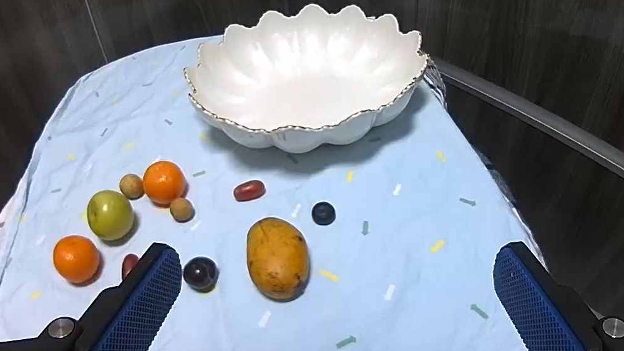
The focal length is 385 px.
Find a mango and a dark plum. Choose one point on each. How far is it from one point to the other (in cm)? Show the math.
Mango: at (277, 258), depth ≈ 27.1 cm
Dark plum: at (199, 273), depth ≈ 27.7 cm
Difference in the image plane ≈ 6.8 cm
Depth difference = 27.7 − 27.1 = 0.6 cm
Distance = √(difference in the image plane² + depth difference²) = √(6.8² + 0.6²) = 6.8 cm
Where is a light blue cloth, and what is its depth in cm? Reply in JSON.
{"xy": [394, 302], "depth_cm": 26.7}
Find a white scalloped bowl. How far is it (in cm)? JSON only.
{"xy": [307, 84], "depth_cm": 50.5}
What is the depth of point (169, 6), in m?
0.693
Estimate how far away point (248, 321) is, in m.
0.261
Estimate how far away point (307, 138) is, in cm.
34.8
